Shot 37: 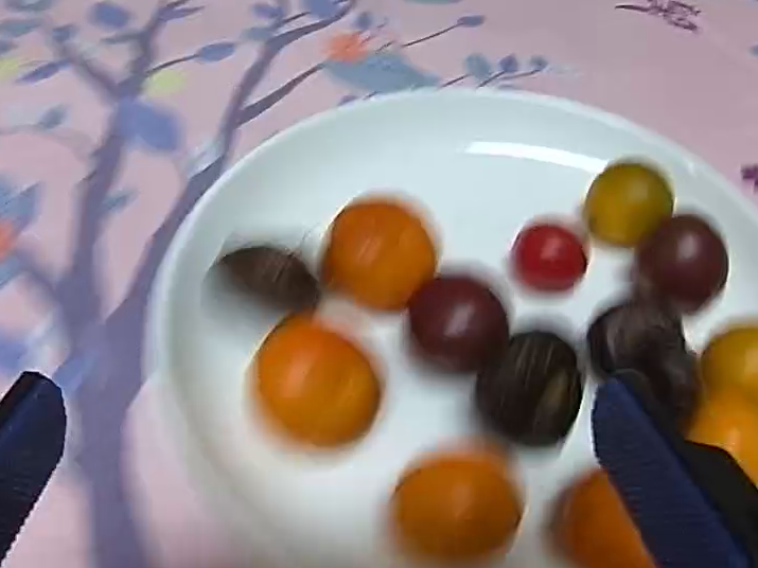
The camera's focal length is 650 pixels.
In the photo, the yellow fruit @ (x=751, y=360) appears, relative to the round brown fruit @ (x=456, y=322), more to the right.
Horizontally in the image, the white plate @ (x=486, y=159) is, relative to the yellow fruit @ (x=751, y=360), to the left.
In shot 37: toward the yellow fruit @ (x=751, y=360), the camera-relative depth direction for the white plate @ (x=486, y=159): closer
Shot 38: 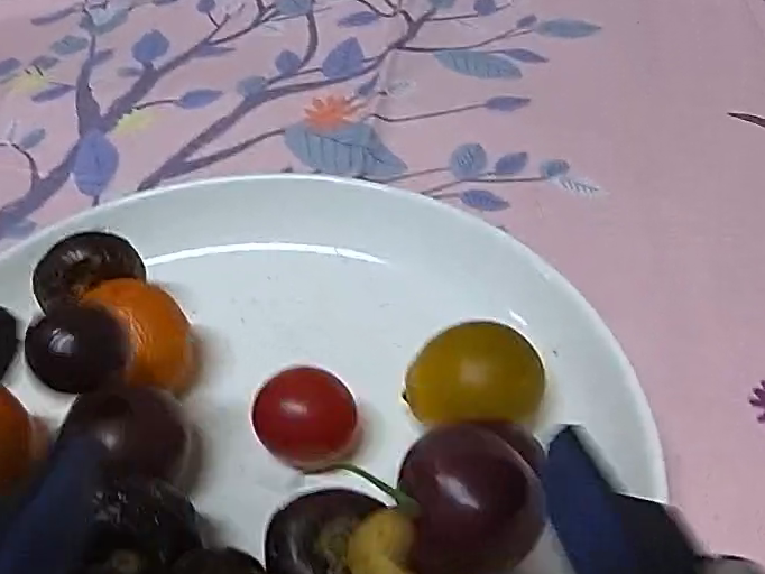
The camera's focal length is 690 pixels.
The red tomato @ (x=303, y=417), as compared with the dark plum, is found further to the left in the image.
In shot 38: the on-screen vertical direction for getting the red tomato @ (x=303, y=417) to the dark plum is down
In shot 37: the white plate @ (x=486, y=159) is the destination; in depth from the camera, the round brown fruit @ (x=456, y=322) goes farther
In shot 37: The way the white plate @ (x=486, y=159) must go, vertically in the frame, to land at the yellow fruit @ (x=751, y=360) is down.
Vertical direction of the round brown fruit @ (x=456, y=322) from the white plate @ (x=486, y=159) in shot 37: down
